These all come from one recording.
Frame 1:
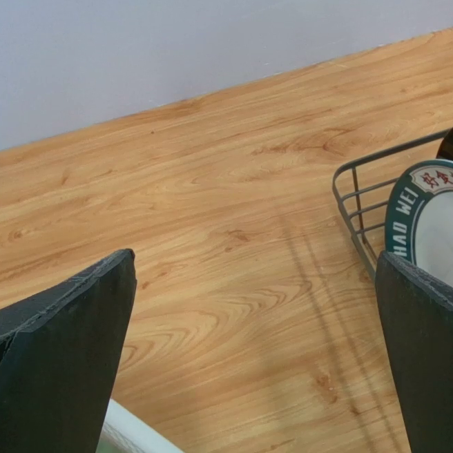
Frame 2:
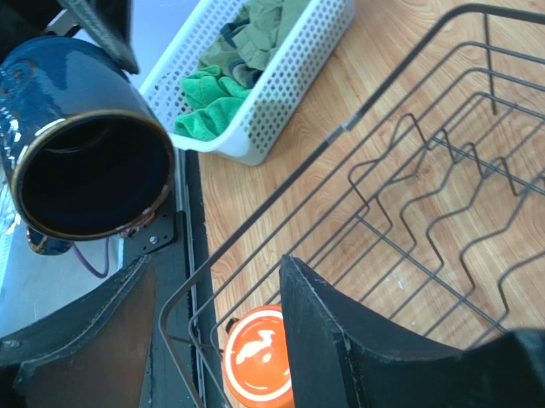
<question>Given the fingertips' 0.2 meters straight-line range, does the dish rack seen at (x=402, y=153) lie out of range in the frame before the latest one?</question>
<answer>yep</answer>
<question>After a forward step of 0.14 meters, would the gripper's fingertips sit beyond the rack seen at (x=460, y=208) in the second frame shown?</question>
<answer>nope</answer>
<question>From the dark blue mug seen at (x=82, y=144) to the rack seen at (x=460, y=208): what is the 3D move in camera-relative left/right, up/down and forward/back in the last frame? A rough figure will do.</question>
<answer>0.29 meters right, 0.03 meters down, 0.22 meters forward</answer>
